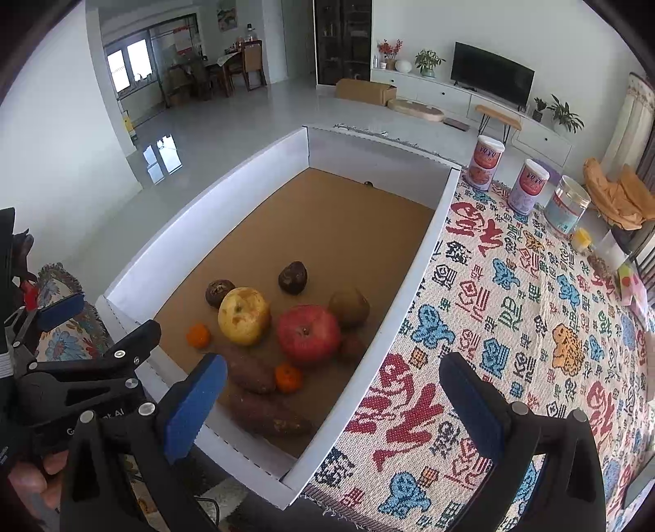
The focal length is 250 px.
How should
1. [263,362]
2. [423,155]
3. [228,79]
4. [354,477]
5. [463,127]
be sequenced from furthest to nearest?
[228,79]
[463,127]
[423,155]
[263,362]
[354,477]

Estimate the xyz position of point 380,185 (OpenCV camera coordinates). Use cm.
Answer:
(9.5, -18.3, 45.0)

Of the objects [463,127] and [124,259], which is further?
[463,127]

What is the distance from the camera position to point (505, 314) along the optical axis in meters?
0.310

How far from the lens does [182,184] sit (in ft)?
4.945

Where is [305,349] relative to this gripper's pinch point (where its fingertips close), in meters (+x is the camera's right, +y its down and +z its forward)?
(-0.026, 0.029, 0.108)

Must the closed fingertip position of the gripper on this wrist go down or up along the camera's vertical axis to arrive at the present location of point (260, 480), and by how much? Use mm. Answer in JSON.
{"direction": "down", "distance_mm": 105}

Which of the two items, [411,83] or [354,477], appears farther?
[411,83]

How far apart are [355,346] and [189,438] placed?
209 millimetres

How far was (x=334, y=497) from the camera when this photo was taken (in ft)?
0.640

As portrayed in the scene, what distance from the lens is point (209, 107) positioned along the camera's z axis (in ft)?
8.707

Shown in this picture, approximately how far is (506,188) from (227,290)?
0.654m

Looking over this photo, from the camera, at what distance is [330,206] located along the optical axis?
16.90 inches

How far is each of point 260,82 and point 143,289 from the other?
14.813ft

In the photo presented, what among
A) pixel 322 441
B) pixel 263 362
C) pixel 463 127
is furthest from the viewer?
pixel 463 127

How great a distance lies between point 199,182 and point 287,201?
1470 mm

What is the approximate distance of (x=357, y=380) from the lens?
179mm

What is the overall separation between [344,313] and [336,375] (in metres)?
0.071

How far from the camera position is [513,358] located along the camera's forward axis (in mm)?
272

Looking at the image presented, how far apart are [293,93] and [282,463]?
366.1 centimetres

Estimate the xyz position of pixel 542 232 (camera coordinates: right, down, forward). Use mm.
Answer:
(471, -109, 407)

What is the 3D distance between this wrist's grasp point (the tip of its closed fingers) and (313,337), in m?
0.113

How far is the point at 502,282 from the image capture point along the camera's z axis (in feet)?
1.118

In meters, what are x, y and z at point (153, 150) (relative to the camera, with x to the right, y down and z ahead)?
(-1.964, -1.450, 1.987)

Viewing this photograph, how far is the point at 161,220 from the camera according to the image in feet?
4.251

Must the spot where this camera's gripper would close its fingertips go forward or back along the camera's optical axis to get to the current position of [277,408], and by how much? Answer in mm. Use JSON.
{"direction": "forward", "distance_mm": 96}

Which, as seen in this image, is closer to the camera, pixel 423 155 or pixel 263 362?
pixel 263 362
